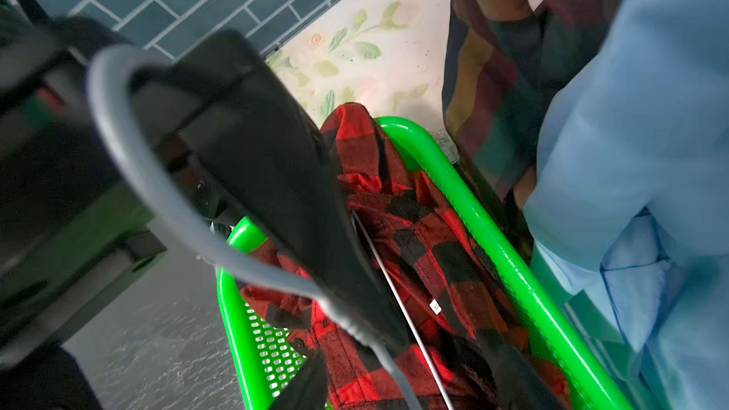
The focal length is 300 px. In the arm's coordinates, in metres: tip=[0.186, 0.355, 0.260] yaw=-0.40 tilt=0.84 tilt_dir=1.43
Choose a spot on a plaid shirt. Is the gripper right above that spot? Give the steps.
Plaid shirt: pixel (437, 265)
Where the gripper would land: (456, 330)
Gap right in the picture ≈ -0.011 m
Gap up in the picture ≈ 0.042 m
Picture right, in the arm's axes = (cos(yaw), sin(yaw)) = (cos(-0.40), sin(-0.40)) = (0.921, -0.389)
Picture up, in the arm's axes = (-sin(yaw), cos(yaw)) = (0.389, 0.921)
Move = gap right × picture right + gap up × picture up = -0.011 × (0.921, -0.389) + 0.042 × (0.389, 0.921) = (0.006, 0.043) m
Target = tip + move = (0.186, 0.355) + (0.006, 0.043) = (0.192, 0.398) m
Distance to move = √(0.006² + 0.043²) = 0.043 m
Lined up (within 0.02 m)? 0.043 ≥ 0.02, so no
